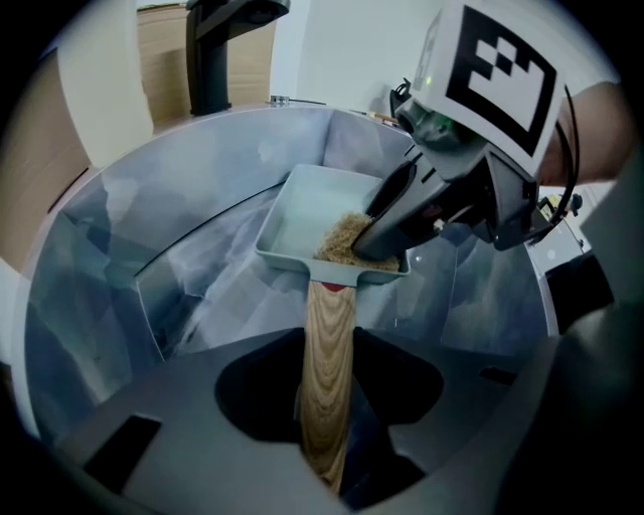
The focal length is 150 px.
The camera is separated from the wooden handle at (327, 371) by 3 in.
Between the pale grey square pan at (320, 216) and the wooden handle at (327, 371), the distance is 8 in.
From where the picture was taken, the pale grey square pan at (320, 216) is about 9 in away.
In this image, the depth of point (206, 288) is roughly 6 in.
The distance between the camera and point (203, 240) comes out to 7 in.
In this image, the depth of point (286, 297) is roughly 6 in.
